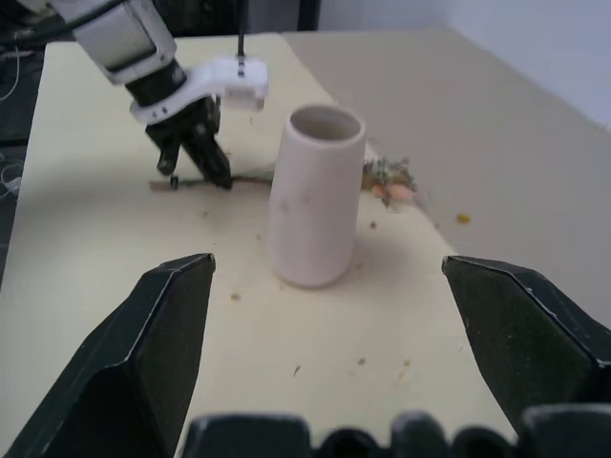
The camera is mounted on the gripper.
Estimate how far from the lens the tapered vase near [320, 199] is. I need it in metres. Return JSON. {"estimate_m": 0.266}
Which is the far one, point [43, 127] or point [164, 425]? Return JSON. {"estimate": "point [43, 127]"}
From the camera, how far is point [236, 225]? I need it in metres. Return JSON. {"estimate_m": 0.369}
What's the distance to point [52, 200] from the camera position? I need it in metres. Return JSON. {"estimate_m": 0.368}
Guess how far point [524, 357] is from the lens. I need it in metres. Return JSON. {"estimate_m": 0.070}
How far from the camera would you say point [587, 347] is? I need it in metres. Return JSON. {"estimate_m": 0.059}
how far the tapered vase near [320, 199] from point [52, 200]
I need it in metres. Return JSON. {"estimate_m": 0.279}
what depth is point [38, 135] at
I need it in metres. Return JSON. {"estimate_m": 0.437}
